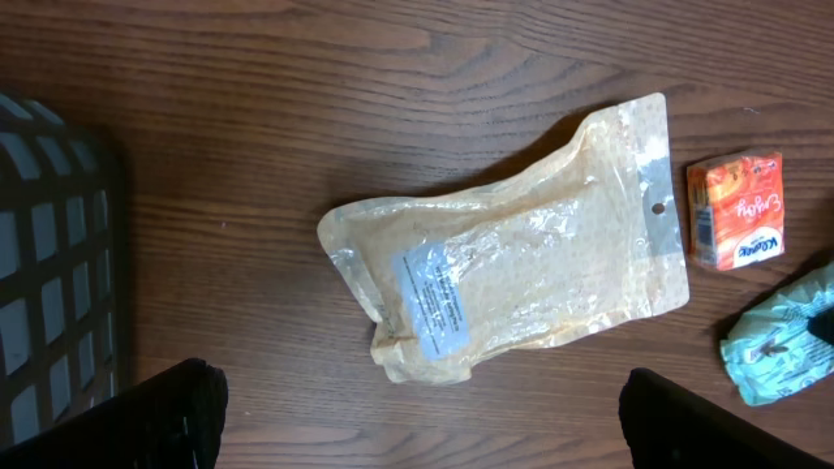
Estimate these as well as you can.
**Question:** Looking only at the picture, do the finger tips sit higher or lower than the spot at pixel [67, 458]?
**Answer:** In the picture, the finger tips appear higher than the spot at pixel [67, 458].

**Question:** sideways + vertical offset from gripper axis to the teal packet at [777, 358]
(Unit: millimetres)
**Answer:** The alignment correction needed for the teal packet at [777, 358] in the end effector's frame is 276 millimetres to the right and 155 millimetres down.

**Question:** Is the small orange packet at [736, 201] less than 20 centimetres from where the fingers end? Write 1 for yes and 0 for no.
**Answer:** 0

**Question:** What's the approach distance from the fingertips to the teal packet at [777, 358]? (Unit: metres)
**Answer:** It's 0.177 metres.

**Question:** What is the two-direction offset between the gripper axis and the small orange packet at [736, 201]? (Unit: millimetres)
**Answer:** It's 214 millimetres to the right and 31 millimetres down in the gripper's frame.

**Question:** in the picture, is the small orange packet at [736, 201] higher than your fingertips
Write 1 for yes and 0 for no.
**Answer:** 1.

